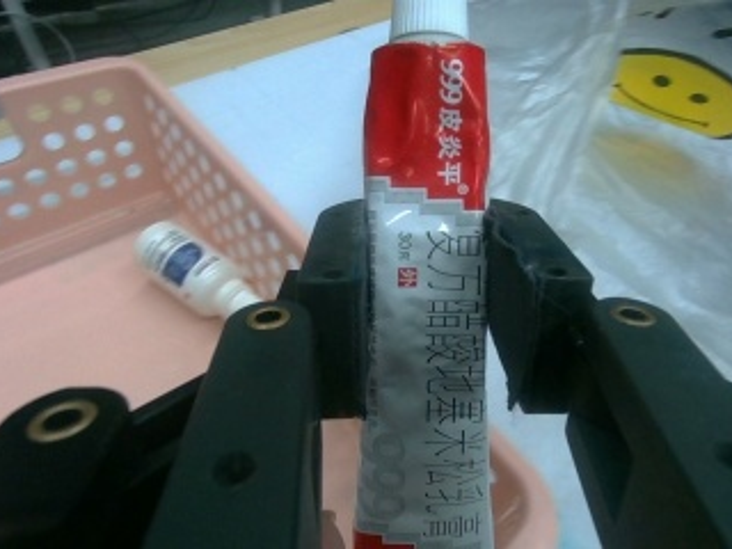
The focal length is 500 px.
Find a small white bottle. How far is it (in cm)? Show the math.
Location: (193, 268)
Edges: (178, 296), (212, 250)
Size in pixels = sqrt((212 - 178)^2 + (296 - 250)^2) = 57 px
Real size ≈ 2.7 cm
Depth = focal length * real size / size in pixels = 500 * 2.7 / 57 = 23.7 cm
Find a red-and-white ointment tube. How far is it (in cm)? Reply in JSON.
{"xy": [428, 172], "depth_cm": 9.4}
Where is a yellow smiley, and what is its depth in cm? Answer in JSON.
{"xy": [682, 92], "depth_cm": 43.3}
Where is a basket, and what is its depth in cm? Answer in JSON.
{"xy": [51, 147], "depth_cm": 25.6}
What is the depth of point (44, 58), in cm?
131.3
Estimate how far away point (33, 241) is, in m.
0.272
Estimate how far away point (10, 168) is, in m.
0.245
